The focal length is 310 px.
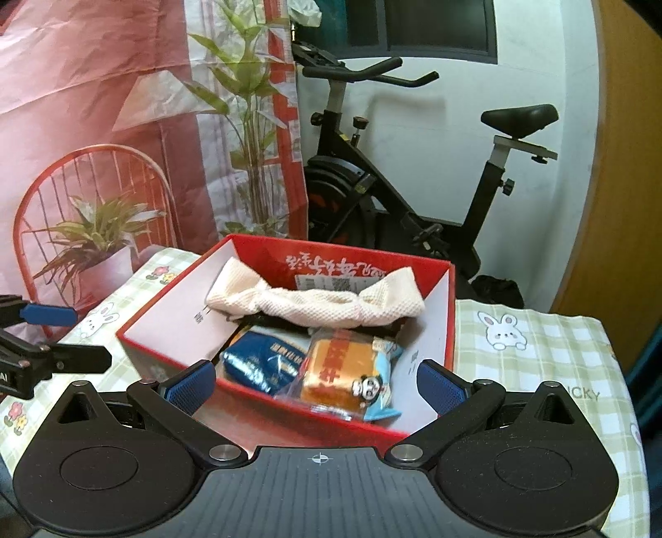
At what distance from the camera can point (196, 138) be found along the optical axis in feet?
2.220

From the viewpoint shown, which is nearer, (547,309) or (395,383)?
(395,383)

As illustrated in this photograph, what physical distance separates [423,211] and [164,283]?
1.072m

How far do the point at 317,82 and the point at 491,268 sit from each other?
1084 mm

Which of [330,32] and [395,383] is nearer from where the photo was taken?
[395,383]

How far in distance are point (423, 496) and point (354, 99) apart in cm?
142.9

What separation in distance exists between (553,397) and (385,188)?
1.045m

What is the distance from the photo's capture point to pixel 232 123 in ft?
2.454

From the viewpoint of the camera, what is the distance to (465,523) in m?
0.035

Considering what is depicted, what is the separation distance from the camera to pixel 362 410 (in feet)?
0.834

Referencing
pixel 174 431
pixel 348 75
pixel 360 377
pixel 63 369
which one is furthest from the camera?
pixel 348 75

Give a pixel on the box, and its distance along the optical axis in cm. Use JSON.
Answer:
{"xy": [290, 422], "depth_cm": 20.9}

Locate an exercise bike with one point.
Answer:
(393,186)

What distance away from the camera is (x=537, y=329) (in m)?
0.408

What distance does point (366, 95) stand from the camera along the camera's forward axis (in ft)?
3.688

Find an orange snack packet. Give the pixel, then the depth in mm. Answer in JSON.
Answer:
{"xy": [344, 373], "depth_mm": 272}

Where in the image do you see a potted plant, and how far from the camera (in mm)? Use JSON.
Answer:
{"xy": [95, 244], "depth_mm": 547}

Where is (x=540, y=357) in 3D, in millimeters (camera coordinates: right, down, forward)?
(327, 99, 357)

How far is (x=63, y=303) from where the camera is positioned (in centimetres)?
50.9

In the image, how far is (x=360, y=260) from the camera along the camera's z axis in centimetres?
37.7

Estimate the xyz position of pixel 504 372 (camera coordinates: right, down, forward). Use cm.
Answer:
(25.2, 11.1, 34.9)
